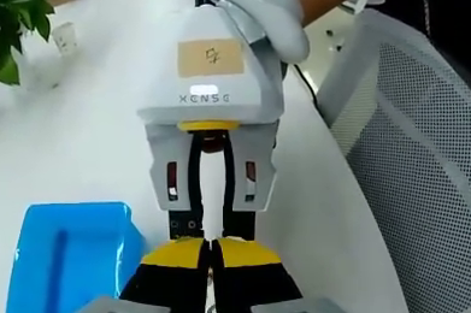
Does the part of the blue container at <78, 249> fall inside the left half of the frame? yes
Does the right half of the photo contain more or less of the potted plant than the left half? less
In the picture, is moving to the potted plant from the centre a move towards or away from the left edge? towards
